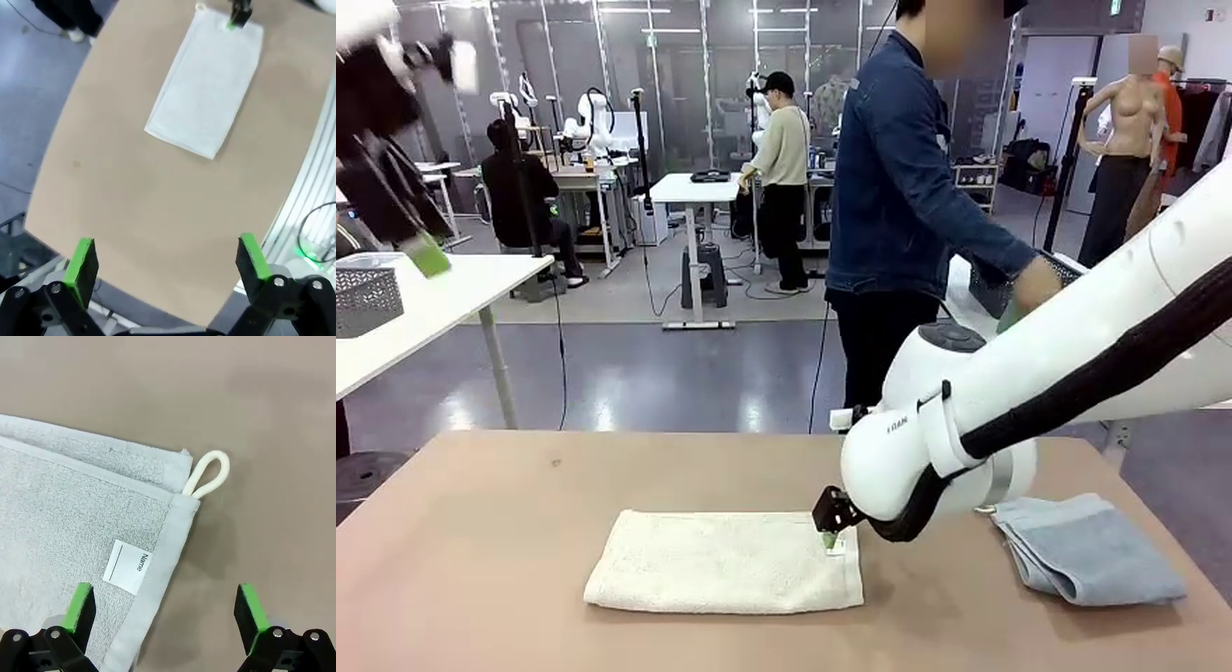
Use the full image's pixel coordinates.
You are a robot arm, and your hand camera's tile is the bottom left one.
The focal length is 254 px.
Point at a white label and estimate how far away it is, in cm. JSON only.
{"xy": [127, 563], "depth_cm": 17.0}
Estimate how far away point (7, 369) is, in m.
0.165
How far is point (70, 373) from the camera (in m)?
0.160
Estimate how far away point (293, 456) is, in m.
0.151
